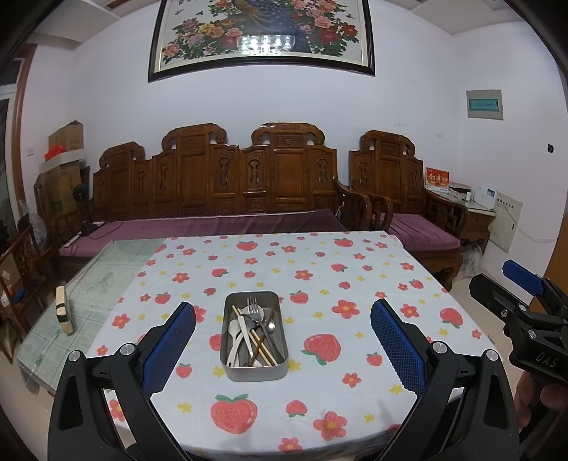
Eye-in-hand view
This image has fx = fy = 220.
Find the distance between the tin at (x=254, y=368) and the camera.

0.32 meters or so.

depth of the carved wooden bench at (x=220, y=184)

Around 1.48 meters.

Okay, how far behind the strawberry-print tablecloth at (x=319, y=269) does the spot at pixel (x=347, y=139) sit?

0.80 meters farther.

